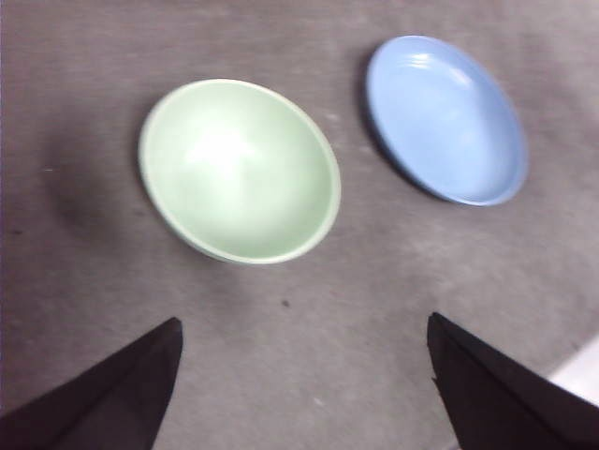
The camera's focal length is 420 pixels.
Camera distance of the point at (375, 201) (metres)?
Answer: 0.398
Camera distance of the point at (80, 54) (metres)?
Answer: 0.326
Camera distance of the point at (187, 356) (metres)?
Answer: 0.285
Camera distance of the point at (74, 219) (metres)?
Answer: 0.285
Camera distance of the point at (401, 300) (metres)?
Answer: 0.372
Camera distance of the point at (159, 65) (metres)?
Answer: 0.351
